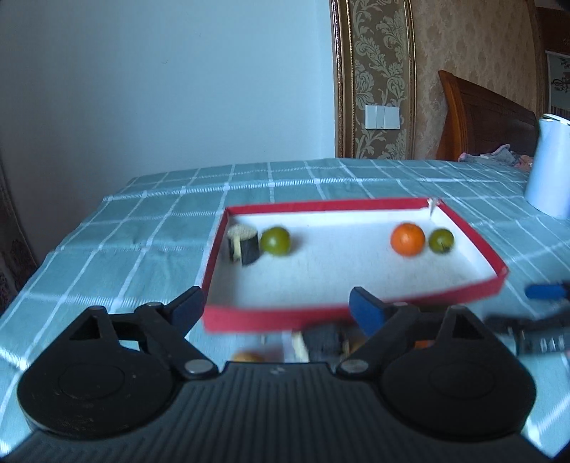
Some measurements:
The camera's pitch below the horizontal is 30 deg.
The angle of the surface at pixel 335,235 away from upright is 88 deg.
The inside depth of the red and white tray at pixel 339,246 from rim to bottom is 1.2 inches.
